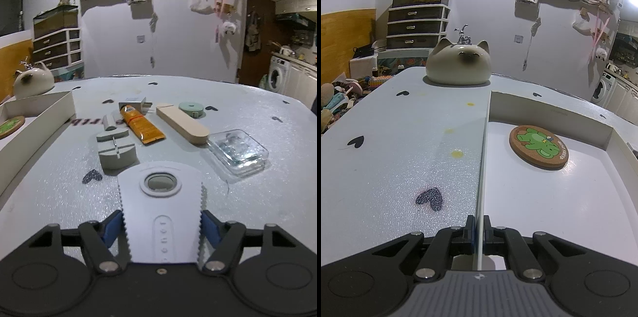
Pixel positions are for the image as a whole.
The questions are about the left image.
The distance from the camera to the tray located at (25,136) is 22 cm.
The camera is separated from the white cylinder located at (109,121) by 26 cm.
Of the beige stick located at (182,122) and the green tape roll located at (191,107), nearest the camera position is the beige stick.
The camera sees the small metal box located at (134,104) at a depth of 33 cm.
